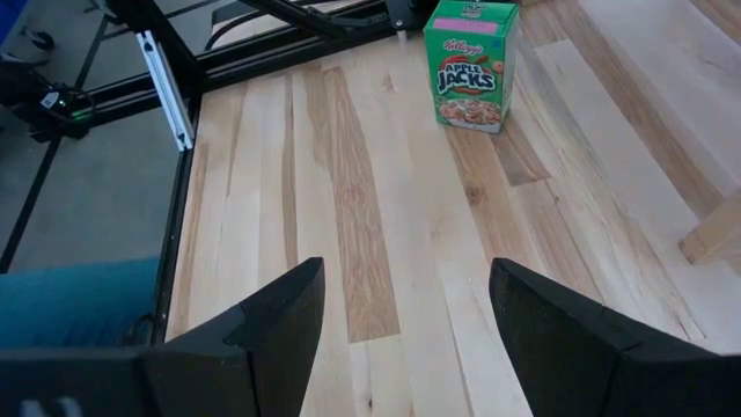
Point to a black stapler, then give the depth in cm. I don't see a black stapler.
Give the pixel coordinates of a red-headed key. I don't see any red-headed key in this image.
